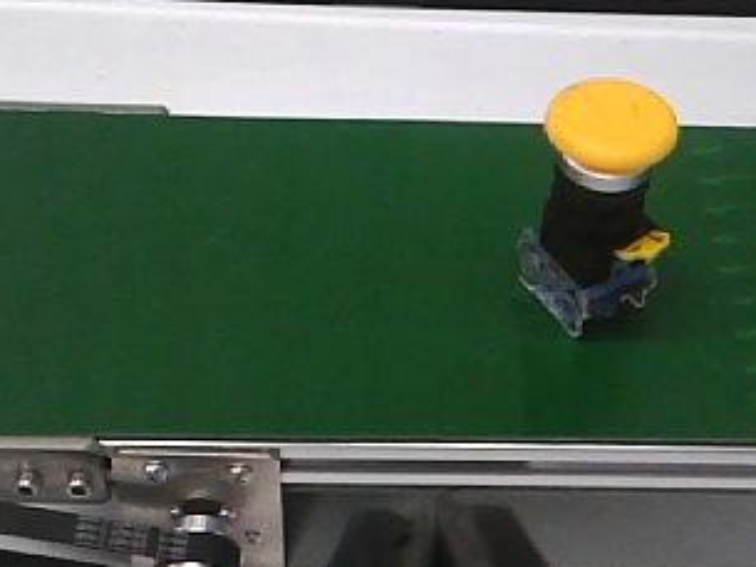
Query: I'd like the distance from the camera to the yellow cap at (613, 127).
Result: About 34.2 cm
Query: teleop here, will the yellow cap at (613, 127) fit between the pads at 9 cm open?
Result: Yes
